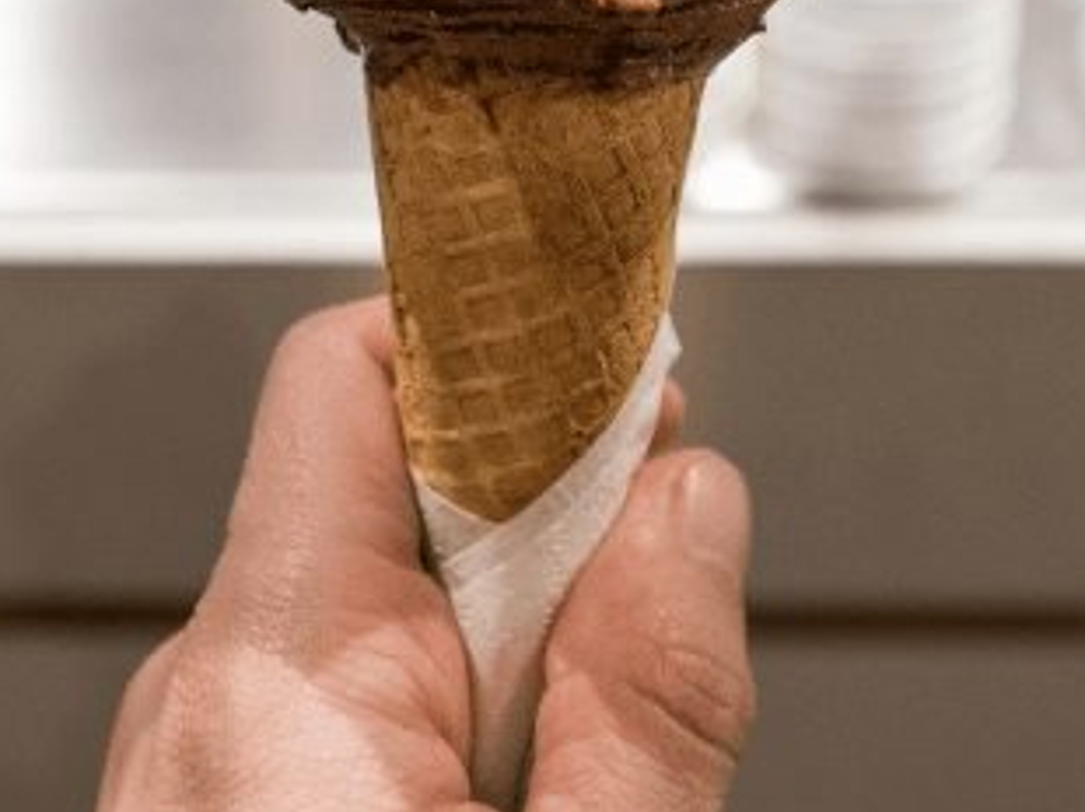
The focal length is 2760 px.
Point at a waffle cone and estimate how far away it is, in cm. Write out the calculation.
Position in the image: (523, 260)
Endpoints: (491, 516), (544, 78)
Size in pixels = sqrt((544 - 491)^2 + (516 - 78)^2) = 441 px
Physical size ≈ 5.4 cm
Distance = focal length * physical size / size in pixels = 2760 * 5.4 / 441 = 33.8 cm
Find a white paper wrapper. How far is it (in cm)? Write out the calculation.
Position in the image: (533, 575)
Endpoints: (477, 792), (663, 316)
Size in pixels = sqrt((663 - 477)^2 + (792 - 316)^2) = 511 px
Physical size ≈ 6.4 cm
Distance = focal length * physical size / size in pixels = 2760 * 6.4 / 511 = 34.6 cm
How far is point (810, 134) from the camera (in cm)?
44.9
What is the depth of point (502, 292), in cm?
33.9
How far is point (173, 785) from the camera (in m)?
0.331
